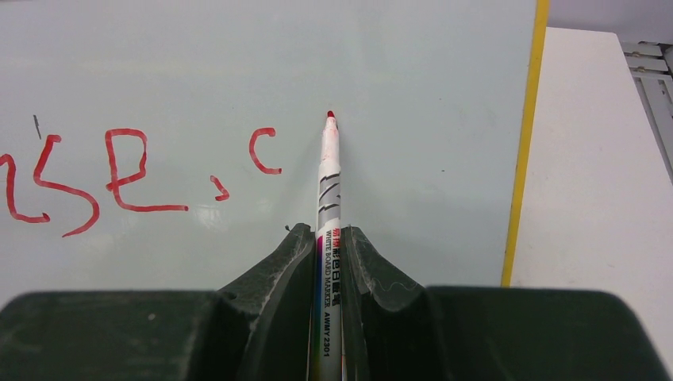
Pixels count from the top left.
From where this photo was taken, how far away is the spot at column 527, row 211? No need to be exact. about 0.35 meters
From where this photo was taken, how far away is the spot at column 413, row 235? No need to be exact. about 0.20 meters
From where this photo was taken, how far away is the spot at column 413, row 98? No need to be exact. about 0.17 meters
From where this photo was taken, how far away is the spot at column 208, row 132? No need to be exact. about 0.17 meters
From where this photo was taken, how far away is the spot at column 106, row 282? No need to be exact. about 0.19 meters
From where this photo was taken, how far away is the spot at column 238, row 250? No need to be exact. about 0.19 meters
